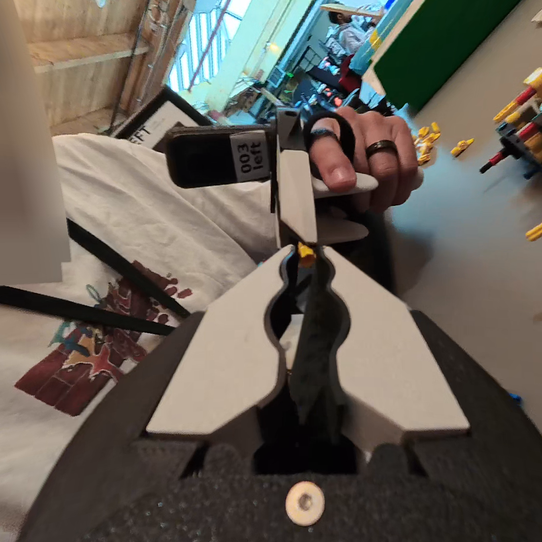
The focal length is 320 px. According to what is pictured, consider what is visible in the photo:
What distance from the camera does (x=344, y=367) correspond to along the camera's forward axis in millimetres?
75

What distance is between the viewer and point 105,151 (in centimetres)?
41.1

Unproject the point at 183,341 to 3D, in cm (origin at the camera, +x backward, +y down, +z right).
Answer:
(-8.8, 1.9, -2.2)

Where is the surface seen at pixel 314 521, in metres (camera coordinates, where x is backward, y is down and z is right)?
(-0.048, 0.039, 0.007)

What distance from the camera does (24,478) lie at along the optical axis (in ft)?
0.770

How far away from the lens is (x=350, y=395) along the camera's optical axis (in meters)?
0.068

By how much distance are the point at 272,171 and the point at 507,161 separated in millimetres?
184

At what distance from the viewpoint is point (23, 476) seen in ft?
0.770

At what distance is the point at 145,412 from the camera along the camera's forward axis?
7.0cm

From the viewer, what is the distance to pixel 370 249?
1.028 feet

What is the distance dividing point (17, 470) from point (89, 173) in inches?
11.21

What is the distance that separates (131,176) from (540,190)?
1.344 ft

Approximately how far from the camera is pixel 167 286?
359 millimetres

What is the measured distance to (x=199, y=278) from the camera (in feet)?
1.213

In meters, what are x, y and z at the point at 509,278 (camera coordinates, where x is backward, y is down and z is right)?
(-0.168, 0.005, 0.138)
